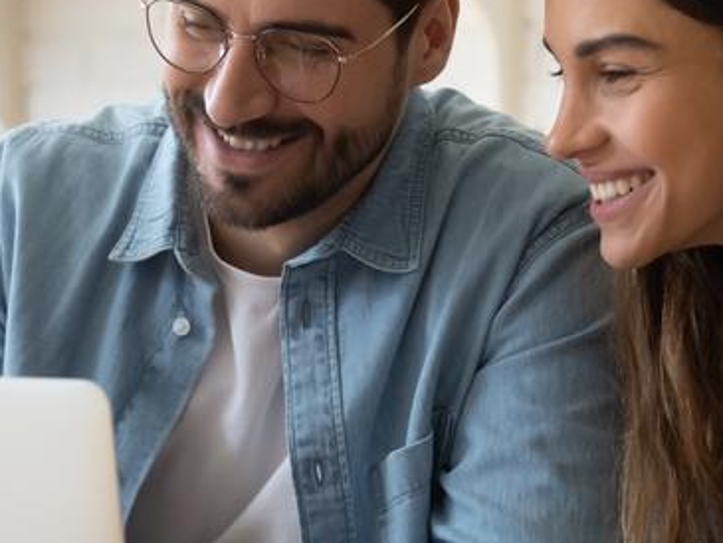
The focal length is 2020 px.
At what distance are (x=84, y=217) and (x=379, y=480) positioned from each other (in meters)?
0.31

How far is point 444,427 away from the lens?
4.61 ft

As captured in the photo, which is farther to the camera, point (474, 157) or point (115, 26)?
point (115, 26)

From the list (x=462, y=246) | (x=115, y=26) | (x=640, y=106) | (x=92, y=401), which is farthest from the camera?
(x=115, y=26)

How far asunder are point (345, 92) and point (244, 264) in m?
0.16

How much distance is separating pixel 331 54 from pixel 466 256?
0.18 m

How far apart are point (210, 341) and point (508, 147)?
0.87ft

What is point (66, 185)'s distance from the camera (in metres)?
1.54

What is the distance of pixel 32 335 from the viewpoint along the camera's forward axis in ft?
4.95

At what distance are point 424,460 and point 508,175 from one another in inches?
8.9

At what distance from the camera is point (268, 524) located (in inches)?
57.3

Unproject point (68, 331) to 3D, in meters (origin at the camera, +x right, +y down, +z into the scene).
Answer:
(-0.22, 0.04, 1.51)

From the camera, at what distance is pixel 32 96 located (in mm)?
2992

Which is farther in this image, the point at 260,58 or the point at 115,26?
the point at 115,26

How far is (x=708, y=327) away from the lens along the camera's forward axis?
1337mm

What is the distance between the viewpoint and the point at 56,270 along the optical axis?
59.6 inches

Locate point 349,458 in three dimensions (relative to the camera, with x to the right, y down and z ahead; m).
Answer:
(-0.01, 0.13, 1.41)

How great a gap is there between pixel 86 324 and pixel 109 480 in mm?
760

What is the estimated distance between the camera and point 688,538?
1298 millimetres

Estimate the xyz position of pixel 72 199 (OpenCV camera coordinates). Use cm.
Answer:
(-22, -5, 153)

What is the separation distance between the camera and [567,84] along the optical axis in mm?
1258

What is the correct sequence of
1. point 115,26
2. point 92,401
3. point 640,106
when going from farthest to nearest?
point 115,26 > point 640,106 > point 92,401
